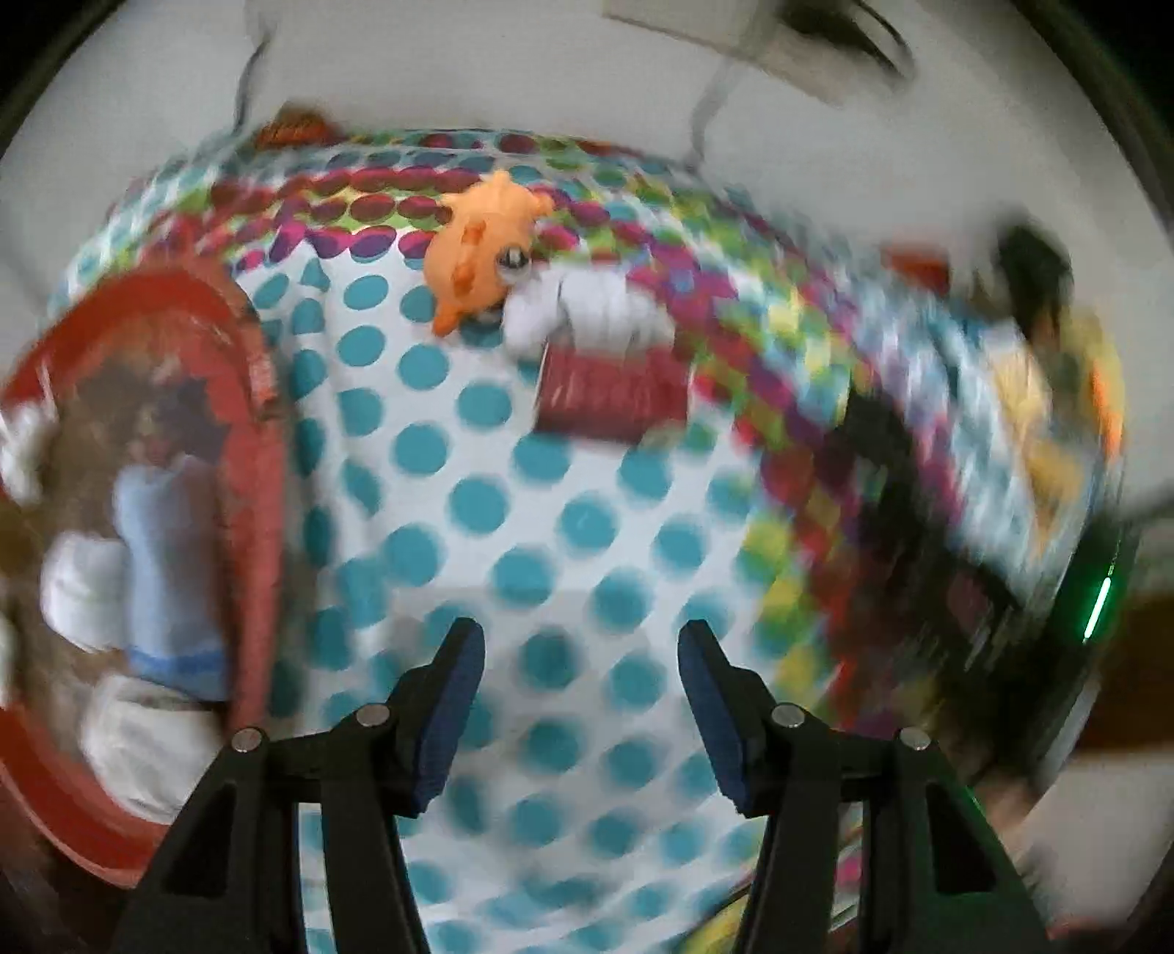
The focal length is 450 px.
Let's figure out how wide the maroon box is.
3.5 centimetres
What's the camera's distance to the orange toy animal?
15.7 centimetres
How far into the scene is the maroon box, counting from the camera?
17.0 centimetres
